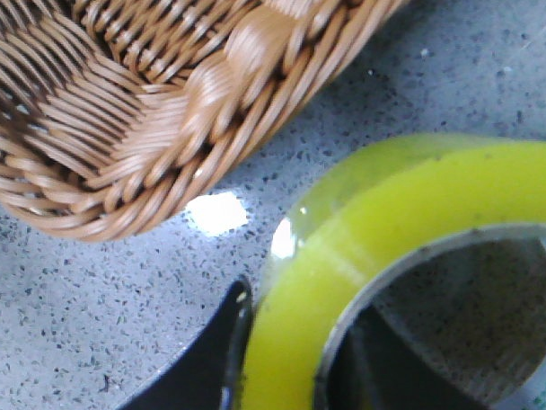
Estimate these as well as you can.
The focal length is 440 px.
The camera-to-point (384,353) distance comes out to 3.1 in.
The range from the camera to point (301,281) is 3.2 in.
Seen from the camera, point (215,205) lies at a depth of 6.9 in.
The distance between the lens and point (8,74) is 5.1 in.
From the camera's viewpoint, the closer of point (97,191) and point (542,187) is point (542,187).
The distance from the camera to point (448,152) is 3.0 in.
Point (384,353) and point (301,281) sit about 0.8 in from each other.
